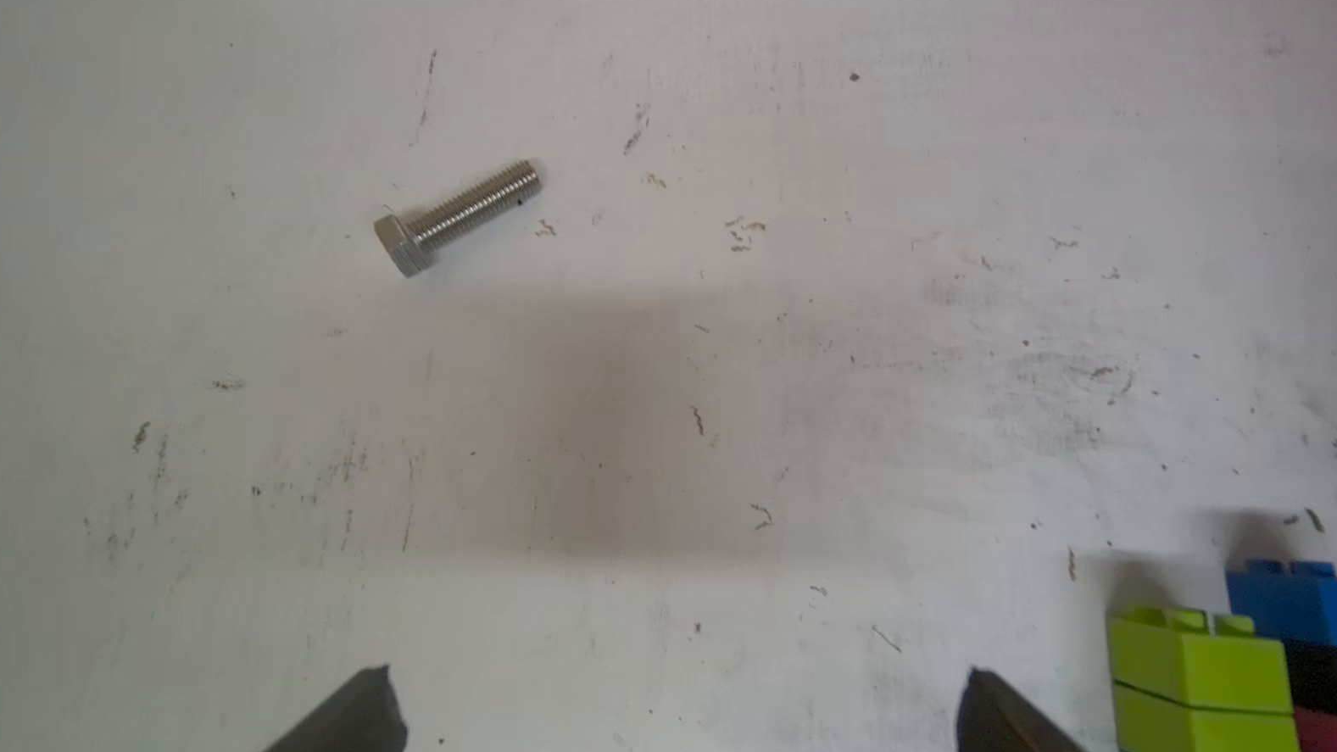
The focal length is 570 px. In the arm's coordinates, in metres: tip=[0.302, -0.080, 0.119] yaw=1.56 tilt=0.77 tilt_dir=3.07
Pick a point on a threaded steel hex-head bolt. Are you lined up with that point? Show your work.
Threaded steel hex-head bolt: pixel (455, 217)
Spot straight below the gripper: (659, 629)
Error right in the image ≈ -0.084 m
Error up in the image ≈ 0.146 m
Image right, in the arm's axes = (cos(yaw), sin(yaw)) = (cos(1.56), sin(1.56)) = (0.011, 1.000)
Image up, in the arm's axes = (-sin(yaw), cos(yaw)) = (-1.000, 0.011)
Move = error right × image right + error up × image up = -0.084 × (0.011, 1.000) + 0.146 × (-1.000, 0.011) = (-0.147, -0.082) m
New position = tip + move = (0.302, -0.080) + (-0.147, -0.082) = (0.155, -0.162) m
Length of the move = √((-0.147)² + (-0.082)²) = 0.168 m
Lined up (within 0.02 m)? 0.168 ≥ 0.02, so no
